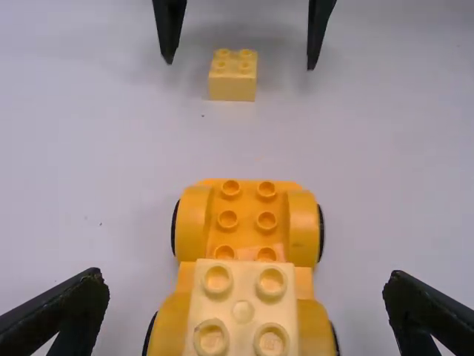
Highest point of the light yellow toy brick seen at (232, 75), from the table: 22mm
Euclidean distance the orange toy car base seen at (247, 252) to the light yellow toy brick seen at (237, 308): 31mm
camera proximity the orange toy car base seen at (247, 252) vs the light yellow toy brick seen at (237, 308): The light yellow toy brick
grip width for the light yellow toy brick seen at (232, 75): 32mm
